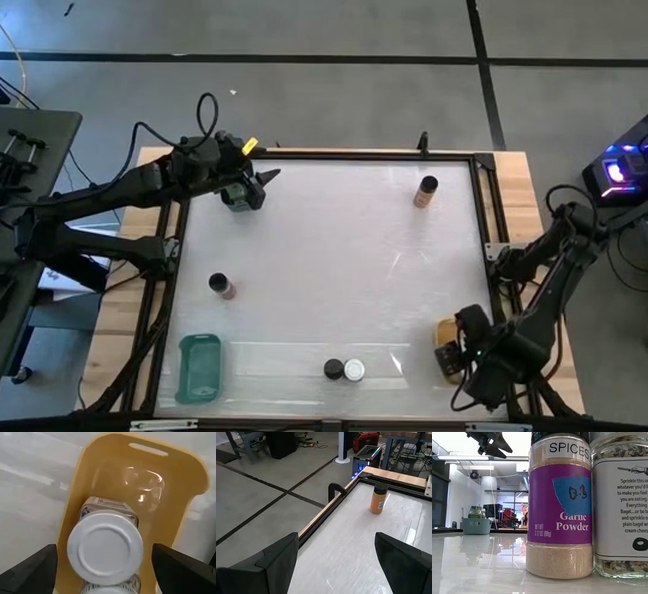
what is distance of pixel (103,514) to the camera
Pixel (103,514) lies at roughly 0.118 meters from the camera.
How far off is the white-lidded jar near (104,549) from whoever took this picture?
In this image, the depth of the white-lidded jar near (104,549) is roughly 0.119 meters.
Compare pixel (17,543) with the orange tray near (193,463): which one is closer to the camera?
Between pixel (17,543) and the orange tray near (193,463), the one closer to the camera is the orange tray near (193,463).
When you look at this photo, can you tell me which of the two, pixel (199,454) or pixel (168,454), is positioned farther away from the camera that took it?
Seen from the camera, of pixel (199,454) and pixel (168,454) the further one is pixel (199,454).
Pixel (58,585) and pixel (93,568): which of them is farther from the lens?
Ranking pixel (58,585) and pixel (93,568) by depth, the farther comes out as pixel (58,585).
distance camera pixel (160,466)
Pixel (160,466) has a depth from the camera of 0.203 meters.
